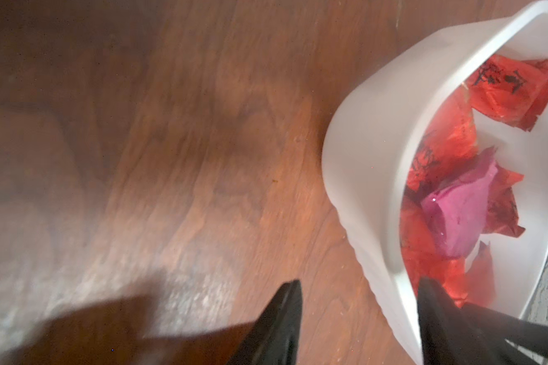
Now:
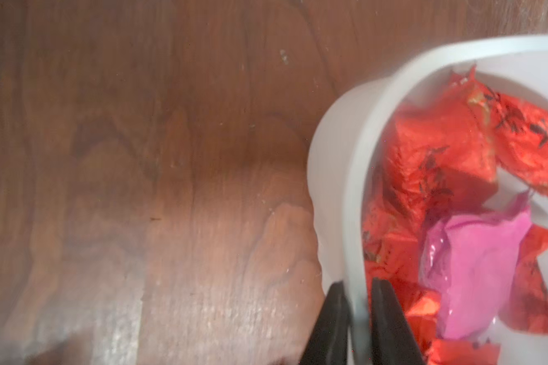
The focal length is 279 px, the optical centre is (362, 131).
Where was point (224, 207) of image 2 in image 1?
[319, 178]
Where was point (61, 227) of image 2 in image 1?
[217, 174]
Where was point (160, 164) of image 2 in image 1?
[289, 136]
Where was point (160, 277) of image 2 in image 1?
[269, 226]
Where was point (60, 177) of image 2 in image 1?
[226, 134]
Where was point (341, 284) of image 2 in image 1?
on the gripper
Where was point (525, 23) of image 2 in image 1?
hidden
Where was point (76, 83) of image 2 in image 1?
[253, 62]
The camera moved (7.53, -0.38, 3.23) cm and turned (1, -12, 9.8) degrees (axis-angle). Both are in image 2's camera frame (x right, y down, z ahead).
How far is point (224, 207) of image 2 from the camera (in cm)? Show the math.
In image 1: (319, 178)
Lens distortion: small
With the camera's turn undone = (319, 178) rotated by (-1, 12, -9.8) degrees = (386, 184)
Parallax in x = 386 - 224 = 162 px
Pixels from centre = 386 - 362 = 24 px
Depth = (focal length × move right - pixels from centre × move ahead) / parallax = (279 × 7.53 - 24 × 3.23) / 162 = (2100.87 - 77.52) / 162 = 2023.35 / 162 = 12.5 cm
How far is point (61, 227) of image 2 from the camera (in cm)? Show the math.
In image 1: (217, 174)
Lens distortion: small, but non-square pixels can throw off triangulation
Depth ≈ 9.9 cm
